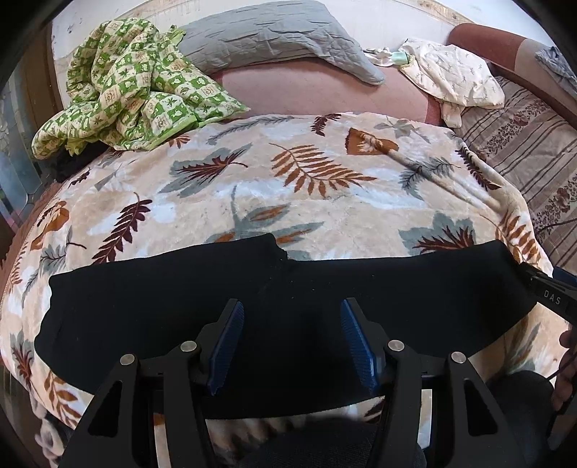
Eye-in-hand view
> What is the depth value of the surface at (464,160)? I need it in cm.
38.5 centimetres
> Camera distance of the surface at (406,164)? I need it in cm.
34.7 centimetres
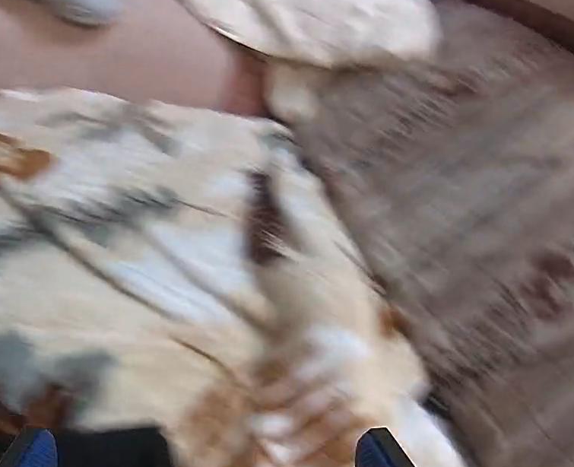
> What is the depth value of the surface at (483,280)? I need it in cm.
34.2 centimetres
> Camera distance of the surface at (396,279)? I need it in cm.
39.8 centimetres
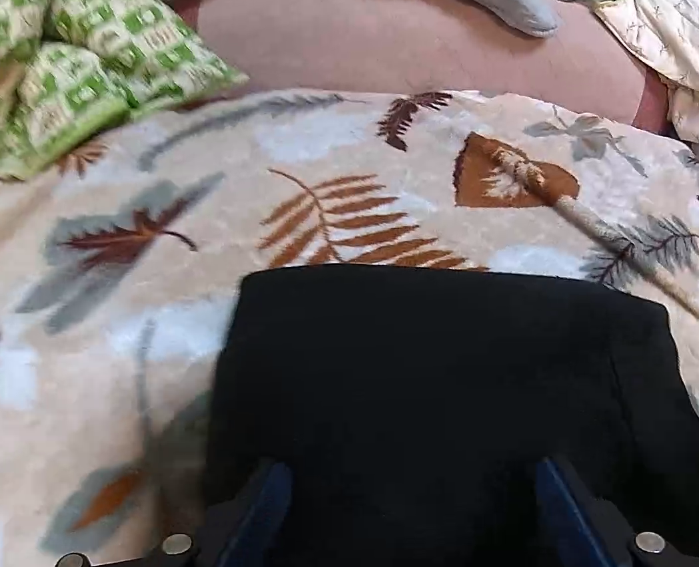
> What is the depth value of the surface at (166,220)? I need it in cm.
26.0 centimetres
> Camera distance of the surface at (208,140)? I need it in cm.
35.1 centimetres
